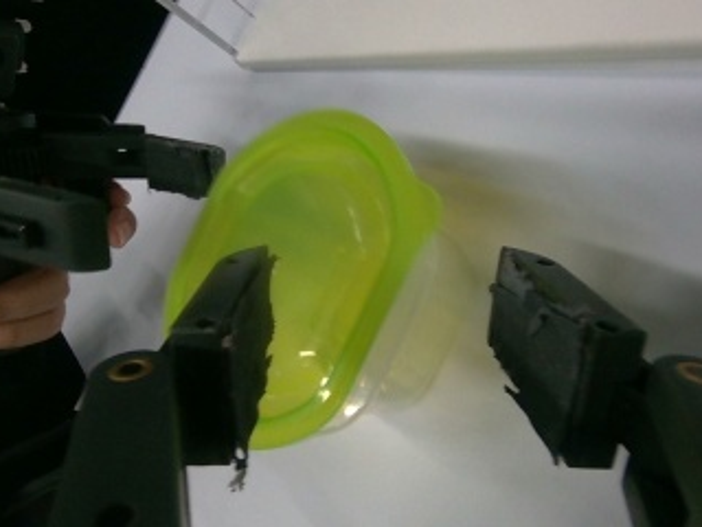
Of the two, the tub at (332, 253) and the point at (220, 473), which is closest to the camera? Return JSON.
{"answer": "tub at (332, 253)"}
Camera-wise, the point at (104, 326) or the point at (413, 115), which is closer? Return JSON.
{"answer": "point at (413, 115)"}
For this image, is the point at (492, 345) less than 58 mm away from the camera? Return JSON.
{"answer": false}
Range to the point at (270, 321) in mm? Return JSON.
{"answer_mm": 108}
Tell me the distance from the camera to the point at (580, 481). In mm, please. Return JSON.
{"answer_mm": 128}
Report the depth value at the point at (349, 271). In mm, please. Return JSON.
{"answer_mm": 130}
